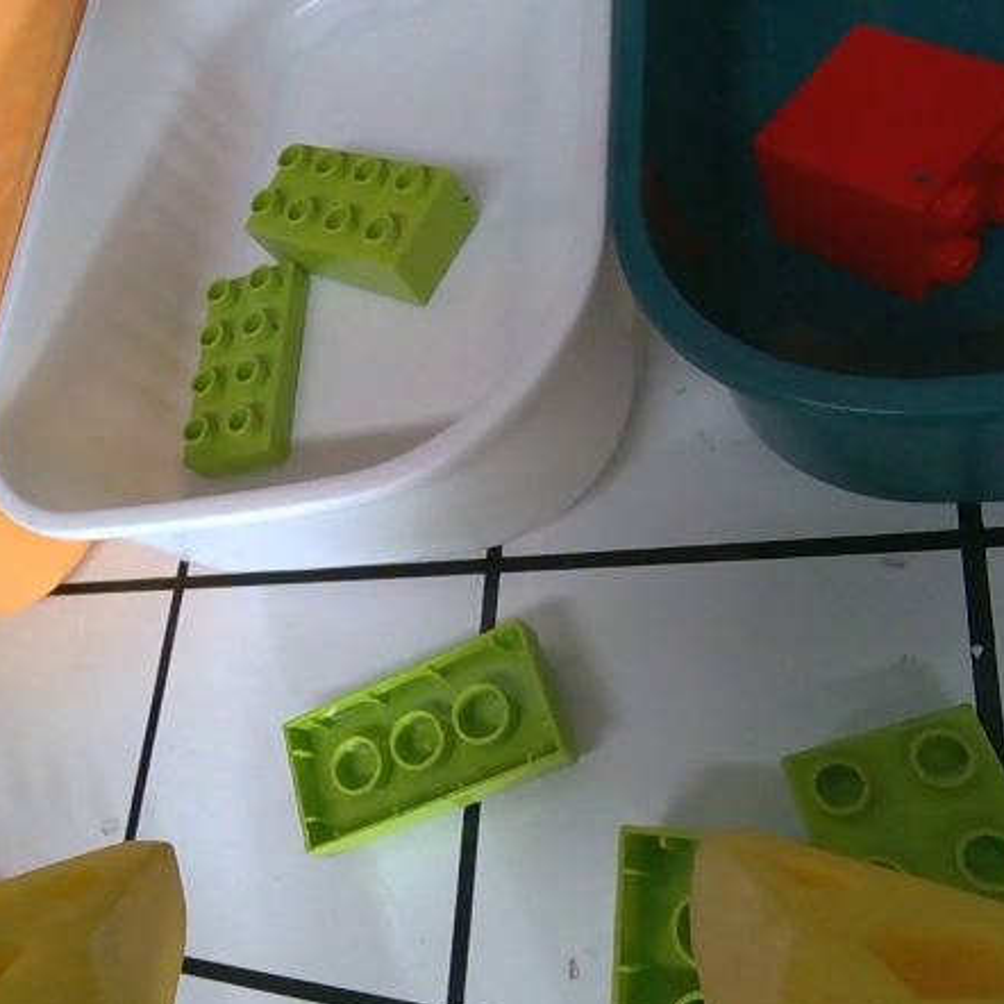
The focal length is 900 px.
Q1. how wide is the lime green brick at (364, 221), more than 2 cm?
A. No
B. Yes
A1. B

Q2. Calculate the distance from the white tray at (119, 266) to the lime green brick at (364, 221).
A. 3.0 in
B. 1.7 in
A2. A

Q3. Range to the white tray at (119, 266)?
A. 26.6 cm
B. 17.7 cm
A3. A

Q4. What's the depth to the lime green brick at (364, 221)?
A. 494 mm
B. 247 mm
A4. B

